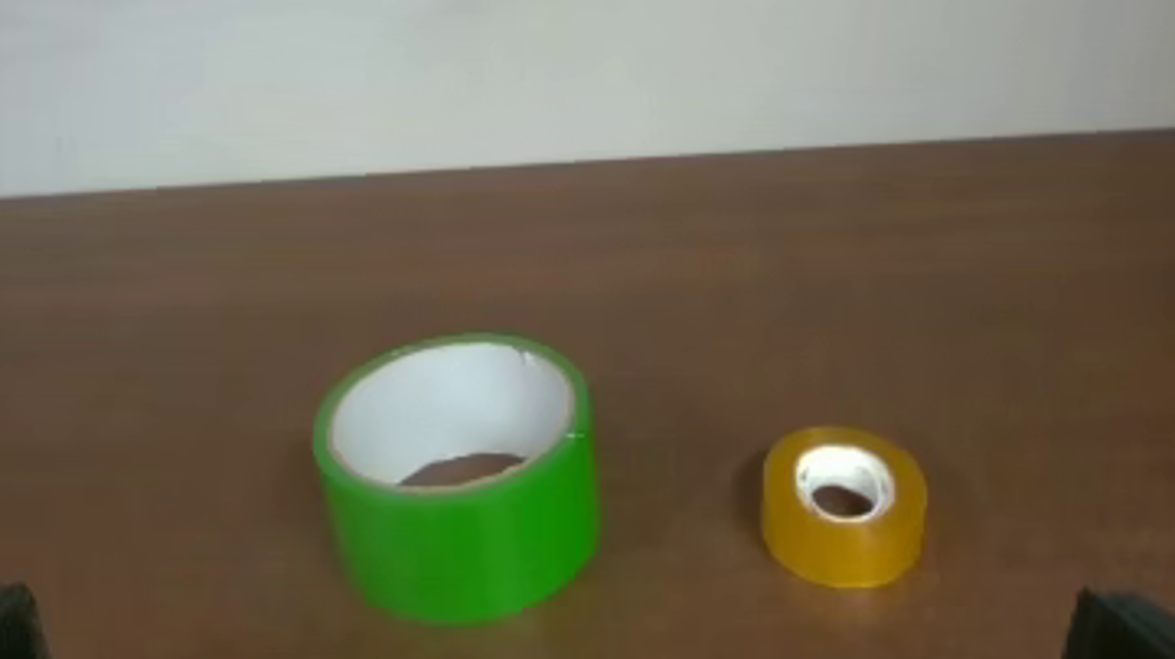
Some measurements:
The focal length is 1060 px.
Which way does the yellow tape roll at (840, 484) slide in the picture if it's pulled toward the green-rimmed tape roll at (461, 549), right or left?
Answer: left
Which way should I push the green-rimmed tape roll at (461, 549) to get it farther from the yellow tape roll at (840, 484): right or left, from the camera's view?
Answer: left
